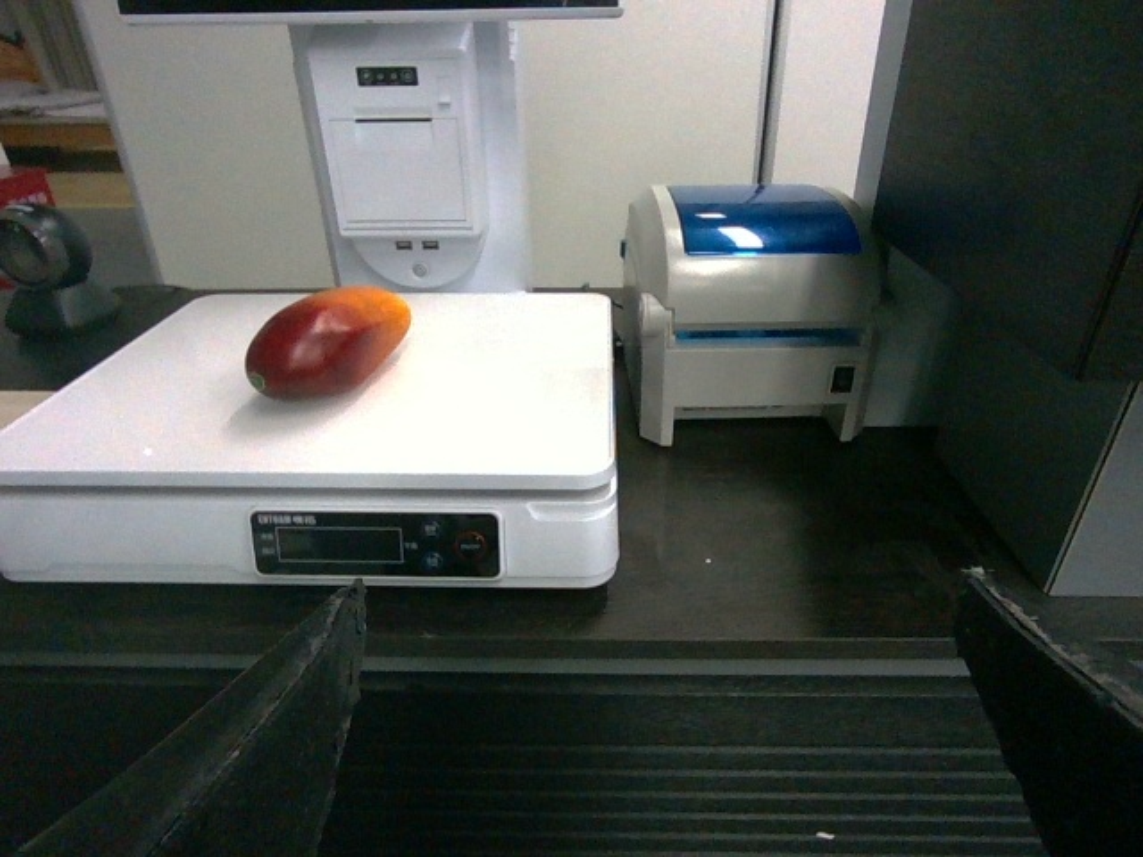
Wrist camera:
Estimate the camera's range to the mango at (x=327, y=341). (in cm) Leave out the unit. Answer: 41.5
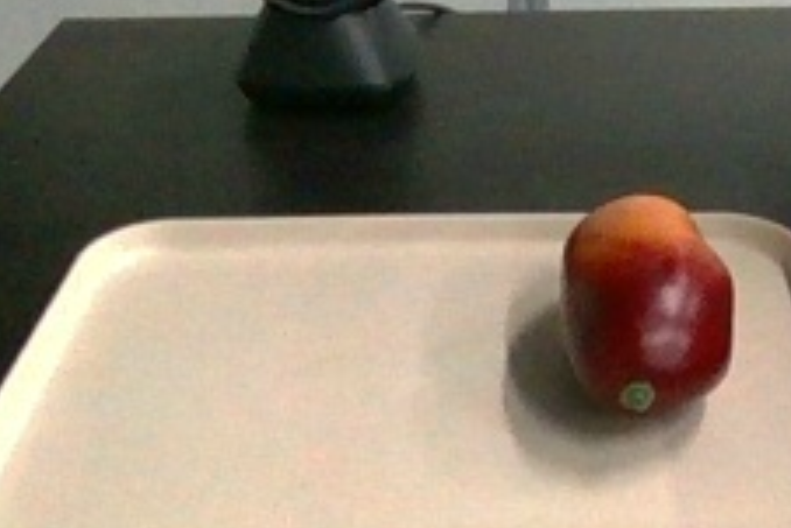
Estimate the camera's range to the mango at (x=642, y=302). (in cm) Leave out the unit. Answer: 46.6
